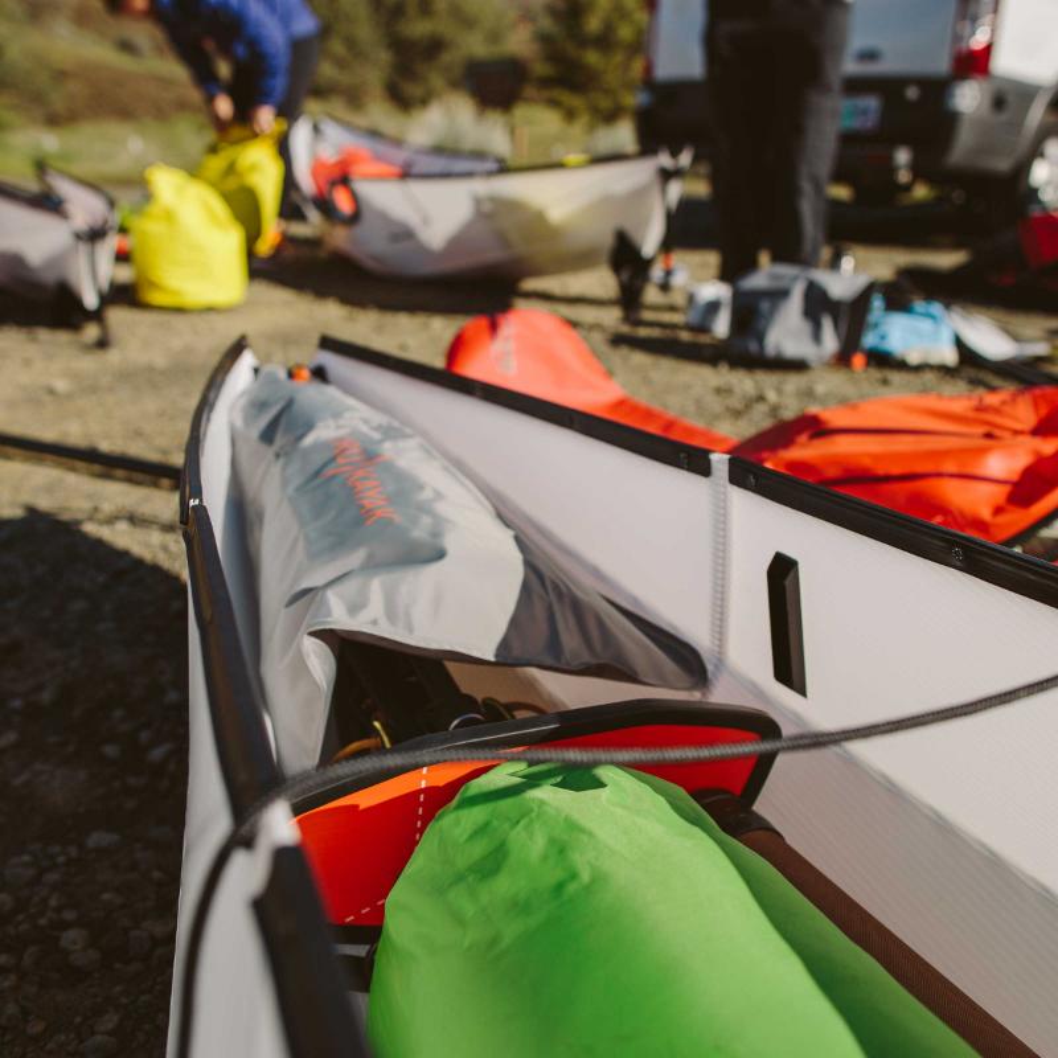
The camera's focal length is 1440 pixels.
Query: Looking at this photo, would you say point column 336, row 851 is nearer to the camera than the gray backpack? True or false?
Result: true
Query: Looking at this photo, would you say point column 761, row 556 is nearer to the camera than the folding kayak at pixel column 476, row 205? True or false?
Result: true
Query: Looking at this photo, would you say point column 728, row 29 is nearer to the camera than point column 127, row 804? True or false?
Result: false
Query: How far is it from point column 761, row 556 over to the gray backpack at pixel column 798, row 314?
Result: 6.4 feet
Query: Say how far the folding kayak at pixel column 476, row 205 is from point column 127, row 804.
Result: 8.8 feet
